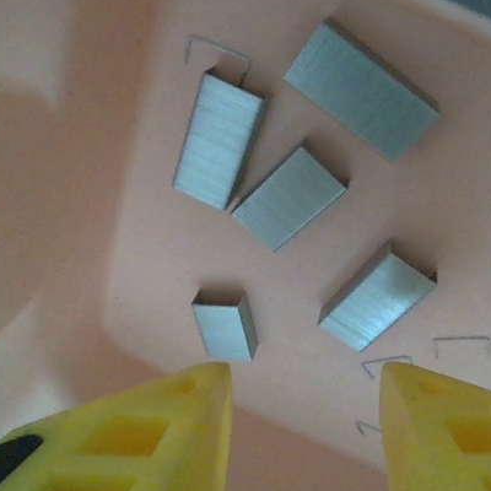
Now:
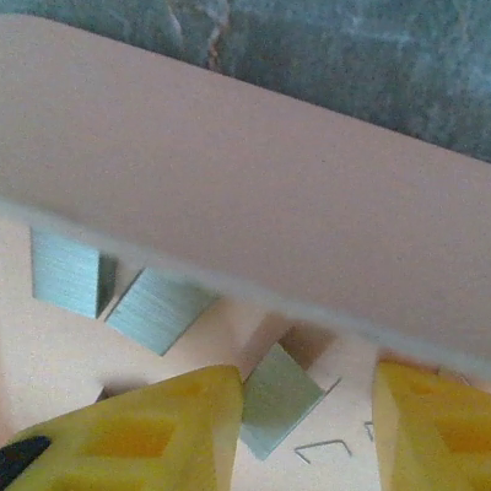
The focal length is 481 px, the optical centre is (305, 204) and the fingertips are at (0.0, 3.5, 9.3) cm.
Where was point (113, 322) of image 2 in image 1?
[239, 214]
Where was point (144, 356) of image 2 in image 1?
[254, 253]
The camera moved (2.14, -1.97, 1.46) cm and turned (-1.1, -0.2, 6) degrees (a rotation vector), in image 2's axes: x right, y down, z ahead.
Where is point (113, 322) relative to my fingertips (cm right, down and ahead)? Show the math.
In image 1: (239, 214)
Lens distortion: small
Without the rotation = (239, 214) rotated by (1.1, 0.2, -6) degrees = (242, 212)
Parallax in x = 242 - 113 = 129 px
Pixels from centre = 242 - 305 = -63 px
Depth = (focal length · move right - pixels from centre · move ahead) / parallax = (481 · 2.14 - (-63) · 1.46) / 129 = (1029.34 - (-91.98)) / 129 = 1121.32 / 129 = 8.7 cm
Right of the camera = (x - centre x) · depth / focal length = (113 - 305) · 8.7 / 481 = -3.5 cm
Down from the camera = (y - centre y) · depth / focal length = (322 - 204) · 8.7 / 481 = 2.1 cm
From the fingertips = (right, down, depth) - fingertips = (-3.5, 2.1, 8.7) - (0.0, 3.5, 9.3) = (-3.5, -1.4, -0.6) cm
Between the fingers? maybe
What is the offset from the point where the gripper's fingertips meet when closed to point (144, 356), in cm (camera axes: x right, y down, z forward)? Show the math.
In image 1: (254, 253)
Lens distortion: small
Without the rotation = (254, 253) rotated by (1.1, 0.2, -6) degrees = (261, 249)
Parallax in x = 261 - 144 = 117 px
Pixels from centre = 261 - 305 = -44 px
Depth = (focal length · move right - pixels from centre · move ahead) / parallax = (481 · 2.14 - (-44) · 1.46) / 117 = (1029.34 - (-64.24)) / 117 = 1093.58 / 117 = 9.3 cm
Right of the camera = (x - centre x) · depth / focal length = (144 - 305) · 9.3 / 481 = -3.1 cm
Down from the camera = (y - centre y) · depth / focal length = (356 - 204) · 9.3 / 481 = 2.9 cm
From the fingertips = (right, down, depth) - fingertips = (-3.1, 2.9, 9.3) - (0.0, 3.5, 9.3) = (-3.1, -0.6, 0.0) cm
Between the fingers? maybe
